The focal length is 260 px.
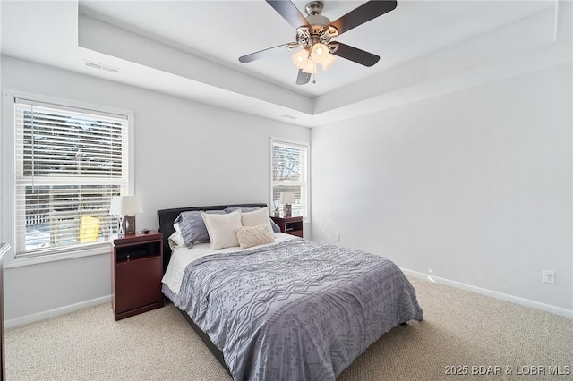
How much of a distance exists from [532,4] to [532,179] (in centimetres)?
168

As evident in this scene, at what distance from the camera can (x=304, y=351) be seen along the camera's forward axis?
57.5 inches

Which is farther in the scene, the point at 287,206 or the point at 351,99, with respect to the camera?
the point at 287,206

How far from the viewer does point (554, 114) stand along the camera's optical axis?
2.65 m

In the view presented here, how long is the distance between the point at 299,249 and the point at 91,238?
2.32 meters

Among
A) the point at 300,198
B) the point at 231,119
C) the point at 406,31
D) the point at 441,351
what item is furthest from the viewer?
the point at 300,198

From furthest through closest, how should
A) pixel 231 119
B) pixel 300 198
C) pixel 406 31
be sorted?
pixel 300 198 > pixel 231 119 > pixel 406 31

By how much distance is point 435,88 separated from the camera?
10.6 feet

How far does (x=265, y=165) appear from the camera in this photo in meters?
4.46

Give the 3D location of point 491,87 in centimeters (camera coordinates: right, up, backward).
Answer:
(241, 122, -304)

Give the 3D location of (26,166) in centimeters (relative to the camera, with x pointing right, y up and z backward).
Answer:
(-254, 23, -251)

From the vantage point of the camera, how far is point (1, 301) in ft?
3.49

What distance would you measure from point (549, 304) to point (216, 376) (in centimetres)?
336

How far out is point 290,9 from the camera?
1659 mm

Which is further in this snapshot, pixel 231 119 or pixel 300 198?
pixel 300 198

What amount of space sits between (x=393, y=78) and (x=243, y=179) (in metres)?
2.56

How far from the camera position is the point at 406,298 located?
230 cm

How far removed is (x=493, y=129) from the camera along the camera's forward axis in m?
3.02

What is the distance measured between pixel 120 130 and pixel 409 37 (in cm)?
334

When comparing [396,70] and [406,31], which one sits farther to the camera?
[396,70]

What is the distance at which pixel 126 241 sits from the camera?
261cm

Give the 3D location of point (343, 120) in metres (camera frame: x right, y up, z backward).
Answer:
(1.01, 1.25, -4.58)

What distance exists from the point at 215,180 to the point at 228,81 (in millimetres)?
1388
